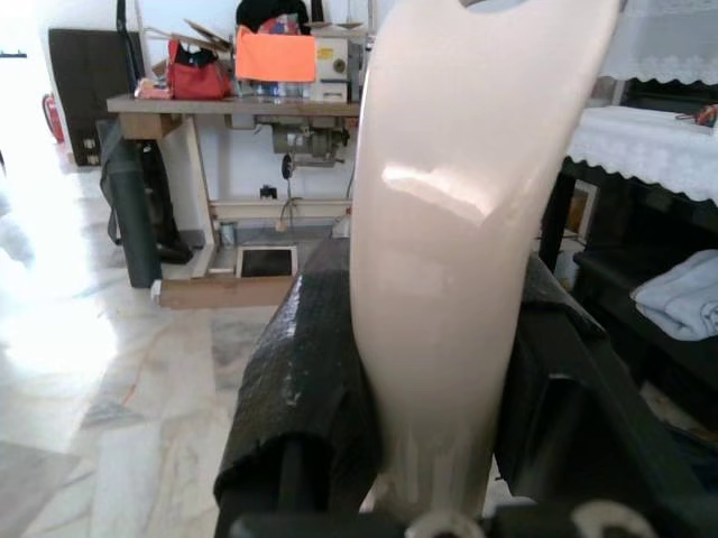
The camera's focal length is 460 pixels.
Point (389, 406) appears at a camera distance of 0.065 m.
As the crow flies, point (654, 147) to point (696, 197) is 0.147 m.
As the crow flies, point (663, 271) to point (591, 512) is 1.037 m.
Going straight from point (51, 508) to point (389, 406) covers 1.155 m.
The depth of point (696, 197) is 0.872 m.
Of point (591, 512) and point (663, 271), the lower depth value goes to point (591, 512).
Seen from the camera, point (654, 312) lies at a depth of 0.863 m.
